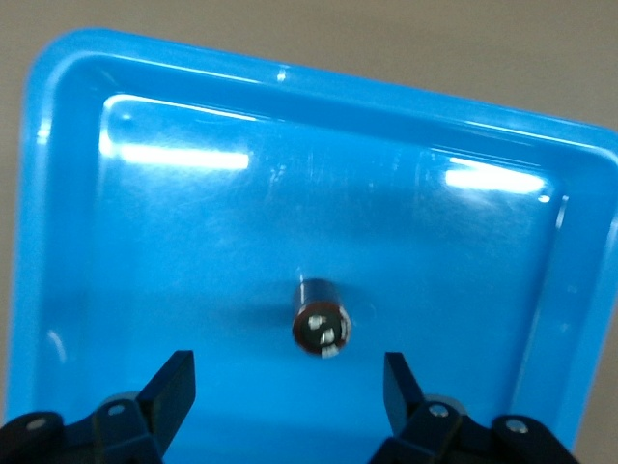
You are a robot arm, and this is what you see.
Q1. Could you work out how far sideways the hand has to go to line up with the blue tray at (196, 179)? No need to be exact.
A1. About 0.06 meters to the left.

Q2. In this wrist-cam shot, is the capacitor at (321, 328) on the left or the right side of the fingers?
A2. I'm going with right.

Q3. What's the depth to the blue tray at (196, 179)? No need to be exact.
A3. Maybe 0.22 meters.

Q4. What distance separates the capacitor at (321, 328) from the camera? No need to be exact.
A4. I'd say 0.19 meters.

